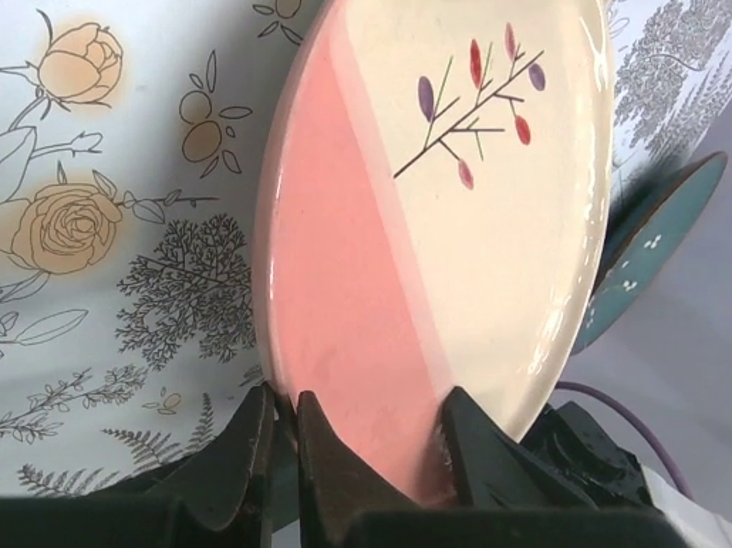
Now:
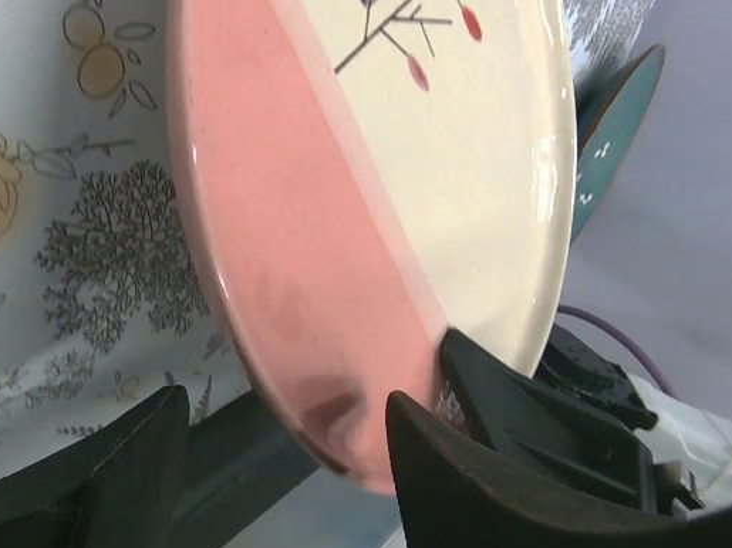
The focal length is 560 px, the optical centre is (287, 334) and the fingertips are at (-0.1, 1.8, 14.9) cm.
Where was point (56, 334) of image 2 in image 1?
[120, 348]
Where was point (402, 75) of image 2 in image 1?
[452, 177]
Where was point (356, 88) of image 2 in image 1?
[409, 190]
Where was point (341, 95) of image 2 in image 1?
[396, 196]
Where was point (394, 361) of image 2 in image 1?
[401, 413]
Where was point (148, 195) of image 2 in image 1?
[220, 242]
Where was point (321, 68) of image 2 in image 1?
[383, 175]
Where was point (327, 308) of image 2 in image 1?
[356, 368]
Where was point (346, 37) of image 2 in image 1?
[408, 148]
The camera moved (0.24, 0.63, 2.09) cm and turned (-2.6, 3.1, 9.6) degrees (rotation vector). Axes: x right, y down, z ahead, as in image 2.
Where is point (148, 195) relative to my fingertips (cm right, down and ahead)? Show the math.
In image 1: (220, 242)
Lens distortion: small
Corrected for the turn = (220, 242) rotated by (2.6, -3.1, -9.6) degrees = (172, 230)
Parallax in y = 230 - 195 = 35 px
Pixels from centre = 230 - 334 = -104 px
Depth = (focal length * move down - pixels from centre * move ahead) / parallax = (560 * 0.63 - (-104) * 2.09) / 35 = (352.8 - (-217.36)) / 35 = 570.16 / 35 = 16.3 cm
Right of the camera = (x - centre x) * depth / focal length = (148 - 287) * 16.3 / 560 = -4.0 cm
Down from the camera = (y - centre y) * depth / focal length = (195 - 334) * 16.3 / 560 = -4.0 cm
Offset = (right, down, depth) - fingertips = (-4.0, -4.0, 16.3) - (-0.1, 1.8, 14.9) = (-3.9, -5.8, 1.4) cm
If I closed now, would that point be between the fingertips? no
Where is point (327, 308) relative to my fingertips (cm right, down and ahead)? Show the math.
In image 1: (356, 368)
Lens distortion: small
Corrected for the turn = (356, 368) rotated by (2.6, -3.1, -9.6) degrees = (328, 333)
Parallax in y = 333 - 308 = 25 px
Pixels from centre = 333 - 334 = -1 px
Depth = (focal length * move down - pixels from centre * move ahead) / parallax = (560 * 0.63 - (-1) * 2.09) / 25 = (352.8 - (-2.09)) / 25 = 354.89 / 25 = 14.2 cm
Right of the camera = (x - centre x) * depth / focal length = (327 - 287) * 14.2 / 560 = 1.0 cm
Down from the camera = (y - centre y) * depth / focal length = (308 - 334) * 14.2 / 560 = -0.7 cm
Offset = (right, down, depth) - fingertips = (1.0, -0.7, 14.2) - (-0.1, 1.8, 14.9) = (1.1, -2.5, -0.7) cm
If I closed now, would that point be between the fingertips? no
